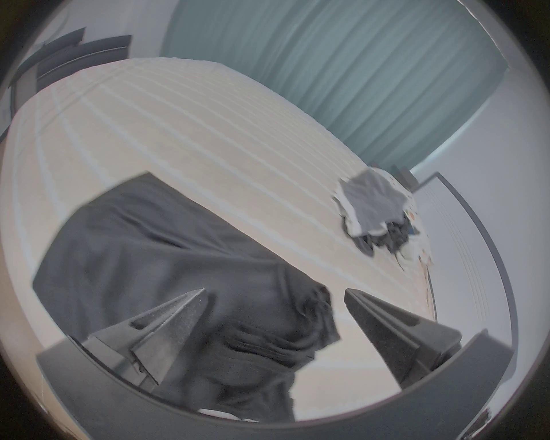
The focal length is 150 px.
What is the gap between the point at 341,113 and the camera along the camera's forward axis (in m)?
1.103

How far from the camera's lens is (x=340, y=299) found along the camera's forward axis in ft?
0.724

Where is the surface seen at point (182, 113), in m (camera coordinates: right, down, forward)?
(-0.212, -0.244, 0.262)

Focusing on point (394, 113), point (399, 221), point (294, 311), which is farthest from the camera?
point (394, 113)

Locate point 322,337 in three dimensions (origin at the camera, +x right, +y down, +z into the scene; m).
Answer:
(0.059, 0.144, 0.149)

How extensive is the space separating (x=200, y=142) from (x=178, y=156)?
0.194 feet

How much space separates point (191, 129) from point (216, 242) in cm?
25.1

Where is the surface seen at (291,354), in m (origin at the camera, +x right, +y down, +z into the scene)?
(0.019, 0.153, 0.134)

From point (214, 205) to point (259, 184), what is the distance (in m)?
0.101

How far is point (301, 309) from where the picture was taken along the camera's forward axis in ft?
0.552

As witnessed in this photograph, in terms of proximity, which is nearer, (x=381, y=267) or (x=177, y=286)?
(x=177, y=286)

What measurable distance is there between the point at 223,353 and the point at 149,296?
0.083m

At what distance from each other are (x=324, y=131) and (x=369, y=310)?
1.081 m

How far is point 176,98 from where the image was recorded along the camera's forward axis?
283 mm

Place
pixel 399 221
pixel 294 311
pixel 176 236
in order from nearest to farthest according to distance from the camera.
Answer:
1. pixel 176 236
2. pixel 294 311
3. pixel 399 221

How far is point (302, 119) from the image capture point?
0.763m

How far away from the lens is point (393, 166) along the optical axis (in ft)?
4.113

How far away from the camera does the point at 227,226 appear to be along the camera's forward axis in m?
0.183

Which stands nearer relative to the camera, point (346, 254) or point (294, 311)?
point (294, 311)

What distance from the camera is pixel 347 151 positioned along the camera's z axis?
2.983 ft

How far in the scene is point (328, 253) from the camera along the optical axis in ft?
0.863

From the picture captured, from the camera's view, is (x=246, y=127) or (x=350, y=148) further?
(x=350, y=148)

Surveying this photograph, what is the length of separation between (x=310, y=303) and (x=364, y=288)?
0.566 feet
